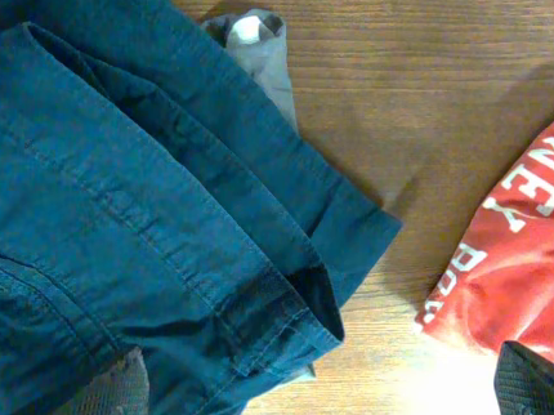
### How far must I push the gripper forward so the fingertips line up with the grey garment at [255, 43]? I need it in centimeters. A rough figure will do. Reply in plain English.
Along where the gripper points, the separation between its tips and the grey garment at [255, 43] is 21 centimeters.

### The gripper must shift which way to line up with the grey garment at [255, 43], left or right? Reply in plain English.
Relative to the end effector, the grey garment at [255, 43] falls on the left.

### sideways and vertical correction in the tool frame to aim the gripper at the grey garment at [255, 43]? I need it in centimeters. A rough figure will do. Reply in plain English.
The alignment correction needed for the grey garment at [255, 43] in the gripper's frame is 4 centimeters to the left and 6 centimeters up.

